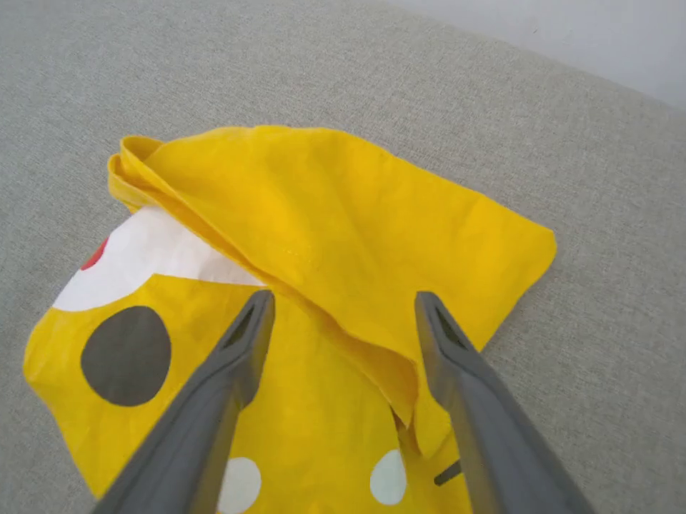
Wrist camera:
Q: Find the depth of the point at 91,308.
(A) 0.5 inches (B) 4.8 inches (C) 1.1 inches (D) 2.2 inches
A: (B) 4.8 inches
Q: camera to the point at 579,253 distance pls
(A) 5.2 inches (B) 7.7 inches (C) 3.5 inches
A: (B) 7.7 inches
Q: From the camera's point of view, is the point at 15,105 more than 5 inches away?
(A) Yes (B) No
A: (A) Yes
Q: Depth-wise, the point at 26,307 or the point at 621,373: which comes first?
(A) the point at 621,373 (B) the point at 26,307
A: (A) the point at 621,373
Q: What's the depth to the point at 28,458?
(A) 7.3 inches (B) 3.7 inches (C) 1.9 inches (D) 14.3 inches
A: (A) 7.3 inches
Q: So how far away from us is the point at 151,254 in this picture?
(A) 7.0 inches (B) 3.4 inches (C) 10.0 inches (D) 4.9 inches
A: (D) 4.9 inches
